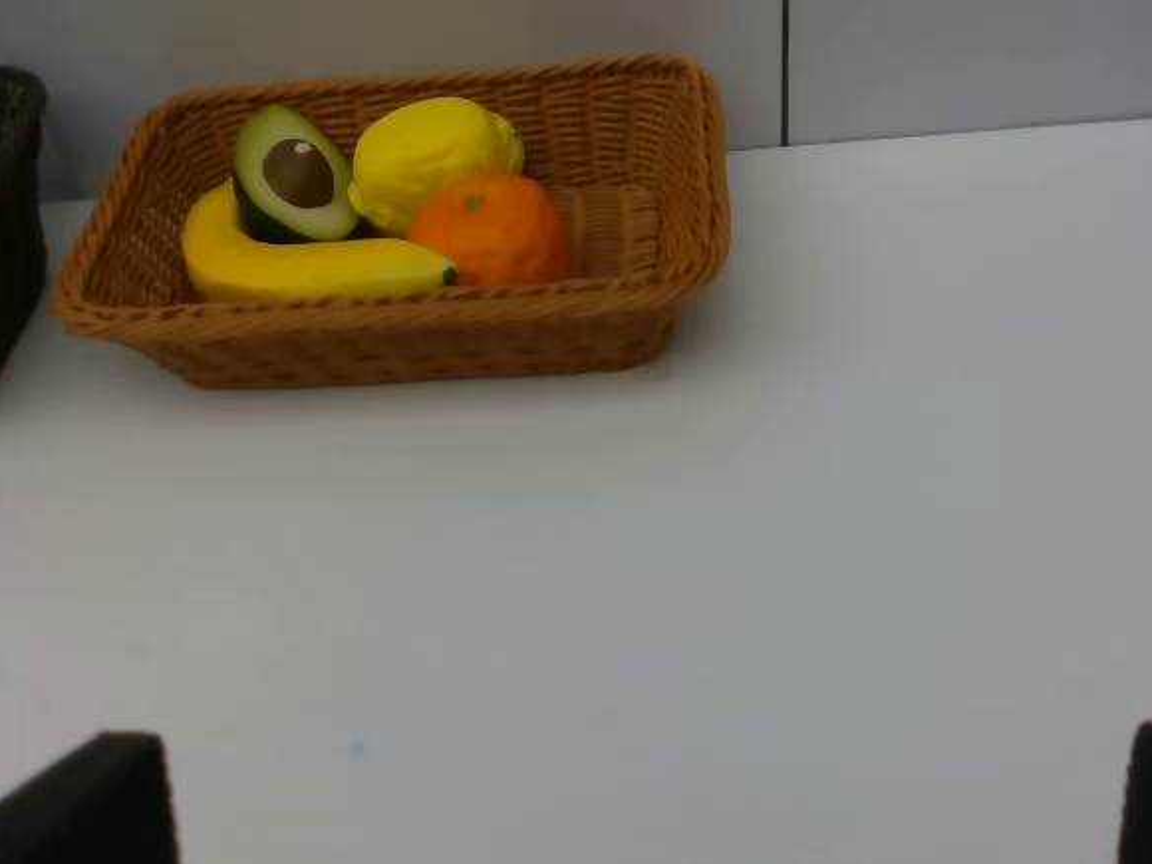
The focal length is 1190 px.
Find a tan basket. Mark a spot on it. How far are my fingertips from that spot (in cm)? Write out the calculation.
Where the fingertips would meet: at (662, 790), depth ≈ 12.0 cm
Tan basket: at (382, 338), depth ≈ 52.7 cm
Forward = object depth − fingertip depth = 52.7 − 12.0 = 40.7 cm
Right of the fingertips ≈ -10.7 cm
Down from the fingertips ≈ -9.4 cm
Straight-line distance = √(forward² + right² + down²) = √(40.7² + (-10.7)² + (-9.4)²) = 43.1 cm
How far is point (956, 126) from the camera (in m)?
0.661
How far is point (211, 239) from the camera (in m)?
0.573
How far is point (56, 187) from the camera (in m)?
0.698
